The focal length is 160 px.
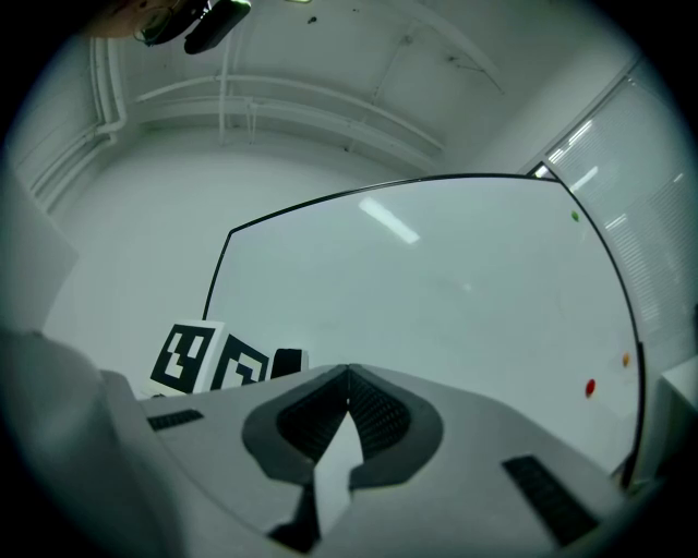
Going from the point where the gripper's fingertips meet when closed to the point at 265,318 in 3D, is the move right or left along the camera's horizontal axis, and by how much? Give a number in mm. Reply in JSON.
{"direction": "left", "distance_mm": 171}

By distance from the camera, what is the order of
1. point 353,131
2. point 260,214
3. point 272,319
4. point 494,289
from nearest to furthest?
point 494,289
point 272,319
point 260,214
point 353,131

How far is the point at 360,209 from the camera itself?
383 mm

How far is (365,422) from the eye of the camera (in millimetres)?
80

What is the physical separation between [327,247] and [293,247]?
9.0 centimetres

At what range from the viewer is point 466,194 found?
33.1cm

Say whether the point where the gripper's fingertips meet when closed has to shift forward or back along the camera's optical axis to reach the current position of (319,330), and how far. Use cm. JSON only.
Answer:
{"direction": "forward", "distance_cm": 17.7}

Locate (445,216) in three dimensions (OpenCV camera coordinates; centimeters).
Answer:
(20.9, -14.0, 31.9)

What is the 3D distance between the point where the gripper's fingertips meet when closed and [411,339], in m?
0.17

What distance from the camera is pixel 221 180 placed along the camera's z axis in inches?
36.22

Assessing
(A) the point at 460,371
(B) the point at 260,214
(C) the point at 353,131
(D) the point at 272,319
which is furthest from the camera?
(C) the point at 353,131

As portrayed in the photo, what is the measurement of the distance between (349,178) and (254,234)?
143.9 centimetres

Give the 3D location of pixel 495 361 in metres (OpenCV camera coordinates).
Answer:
(0.227, 0.127, 0.191)

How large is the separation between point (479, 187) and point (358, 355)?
0.49 meters

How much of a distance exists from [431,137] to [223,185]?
2.30 meters

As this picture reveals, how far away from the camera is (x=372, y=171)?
70.35 inches

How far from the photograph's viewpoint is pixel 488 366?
0.19m

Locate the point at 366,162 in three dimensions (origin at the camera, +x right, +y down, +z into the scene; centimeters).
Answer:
(21.5, -149.7, 183.4)

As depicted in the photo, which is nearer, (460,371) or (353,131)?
(460,371)

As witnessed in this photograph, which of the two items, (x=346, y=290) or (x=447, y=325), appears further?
(x=346, y=290)

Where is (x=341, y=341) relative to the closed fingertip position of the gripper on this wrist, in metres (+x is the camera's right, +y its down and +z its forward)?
(-0.007, 0.051, 0.160)

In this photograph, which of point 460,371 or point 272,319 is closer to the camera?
point 460,371

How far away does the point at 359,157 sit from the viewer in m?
1.82

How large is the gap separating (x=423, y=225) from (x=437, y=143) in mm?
2291

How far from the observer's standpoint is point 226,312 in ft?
1.16

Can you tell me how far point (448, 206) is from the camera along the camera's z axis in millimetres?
328

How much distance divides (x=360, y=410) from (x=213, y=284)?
1.746ft
